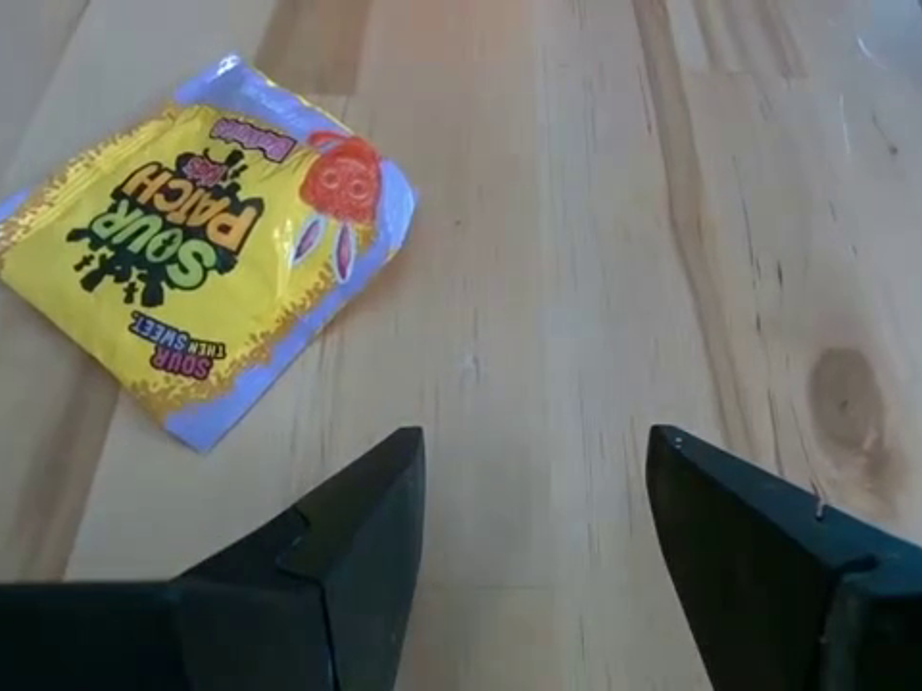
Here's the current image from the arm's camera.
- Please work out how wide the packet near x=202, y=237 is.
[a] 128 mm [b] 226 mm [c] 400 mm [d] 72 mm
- d
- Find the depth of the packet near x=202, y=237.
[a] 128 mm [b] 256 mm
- a
